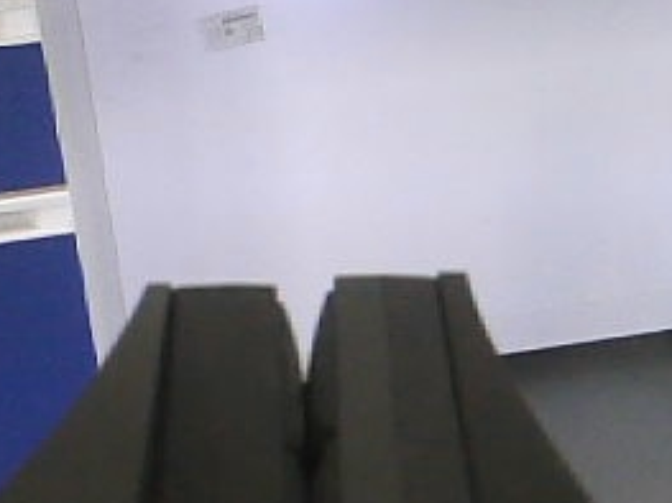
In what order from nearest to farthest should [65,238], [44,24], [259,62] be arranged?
[44,24]
[65,238]
[259,62]

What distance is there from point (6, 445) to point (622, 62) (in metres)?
0.707

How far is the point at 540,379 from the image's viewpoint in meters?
1.435

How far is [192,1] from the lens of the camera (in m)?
1.141

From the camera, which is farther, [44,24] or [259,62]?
[259,62]

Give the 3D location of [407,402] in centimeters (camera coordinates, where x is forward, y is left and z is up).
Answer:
(9.6, -0.5, -1.1)

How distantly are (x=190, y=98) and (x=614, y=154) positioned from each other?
1.497 ft

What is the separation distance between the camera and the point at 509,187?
1.328m

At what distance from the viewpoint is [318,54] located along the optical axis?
1.195 meters

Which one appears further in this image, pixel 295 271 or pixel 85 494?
pixel 295 271

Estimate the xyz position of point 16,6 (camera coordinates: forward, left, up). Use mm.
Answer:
(742, 196, 149)

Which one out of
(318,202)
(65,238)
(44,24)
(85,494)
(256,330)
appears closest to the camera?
(85,494)

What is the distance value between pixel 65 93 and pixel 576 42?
0.579m

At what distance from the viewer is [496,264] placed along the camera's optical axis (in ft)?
4.541

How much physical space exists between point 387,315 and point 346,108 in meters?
1.140

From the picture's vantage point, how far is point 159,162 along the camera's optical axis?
1238mm

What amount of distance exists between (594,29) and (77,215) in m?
0.607

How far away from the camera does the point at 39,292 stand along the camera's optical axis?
0.860 meters

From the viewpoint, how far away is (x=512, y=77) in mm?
1249

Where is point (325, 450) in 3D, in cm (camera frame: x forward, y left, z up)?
(9.5, 0.1, -1.4)

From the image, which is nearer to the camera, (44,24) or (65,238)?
(44,24)

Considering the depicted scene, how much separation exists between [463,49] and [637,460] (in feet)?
1.510

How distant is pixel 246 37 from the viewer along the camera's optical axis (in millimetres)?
1172
